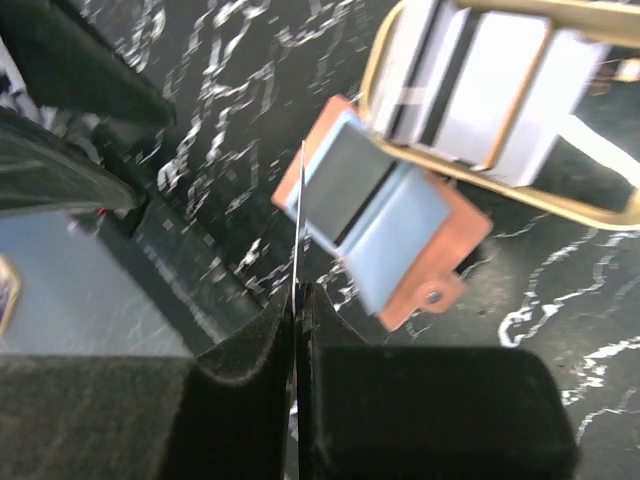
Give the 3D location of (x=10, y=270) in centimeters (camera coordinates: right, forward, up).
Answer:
(-51.4, 64.4, -4.4)

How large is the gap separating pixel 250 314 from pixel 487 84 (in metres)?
0.288

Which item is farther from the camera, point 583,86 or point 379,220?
point 379,220

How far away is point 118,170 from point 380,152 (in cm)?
32.4

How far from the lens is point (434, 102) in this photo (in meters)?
0.256

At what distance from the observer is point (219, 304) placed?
1.364ft

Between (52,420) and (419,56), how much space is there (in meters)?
0.247

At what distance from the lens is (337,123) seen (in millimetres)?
301

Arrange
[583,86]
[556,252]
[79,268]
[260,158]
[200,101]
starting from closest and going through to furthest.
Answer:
[583,86], [556,252], [260,158], [200,101], [79,268]

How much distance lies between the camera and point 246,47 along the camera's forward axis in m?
0.348

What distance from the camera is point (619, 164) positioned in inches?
8.69

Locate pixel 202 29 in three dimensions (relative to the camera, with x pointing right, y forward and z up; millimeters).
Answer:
(-112, 370, 203)

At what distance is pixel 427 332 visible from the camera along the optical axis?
0.305 meters

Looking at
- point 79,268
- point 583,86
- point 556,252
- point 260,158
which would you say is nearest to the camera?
point 583,86

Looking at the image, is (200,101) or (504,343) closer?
(504,343)

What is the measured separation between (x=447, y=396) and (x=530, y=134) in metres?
0.245

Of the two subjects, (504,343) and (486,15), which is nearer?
(486,15)

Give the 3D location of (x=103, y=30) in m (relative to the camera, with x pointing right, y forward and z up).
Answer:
(-0.246, 0.440, 0.241)

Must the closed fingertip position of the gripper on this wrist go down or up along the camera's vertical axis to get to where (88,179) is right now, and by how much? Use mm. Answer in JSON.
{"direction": "up", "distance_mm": 43}

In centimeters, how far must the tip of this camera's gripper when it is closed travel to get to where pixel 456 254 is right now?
14.1

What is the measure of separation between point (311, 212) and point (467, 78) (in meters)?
0.149

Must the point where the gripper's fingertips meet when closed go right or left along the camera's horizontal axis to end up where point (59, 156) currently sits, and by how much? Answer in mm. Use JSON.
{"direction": "left", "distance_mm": 92}

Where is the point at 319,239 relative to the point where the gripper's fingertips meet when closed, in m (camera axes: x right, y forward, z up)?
(0.007, 0.176, 0.020)

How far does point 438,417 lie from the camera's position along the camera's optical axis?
31mm

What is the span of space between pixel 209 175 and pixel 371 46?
0.197 metres

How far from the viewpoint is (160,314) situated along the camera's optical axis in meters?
0.468

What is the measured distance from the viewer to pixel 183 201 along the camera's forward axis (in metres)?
0.418
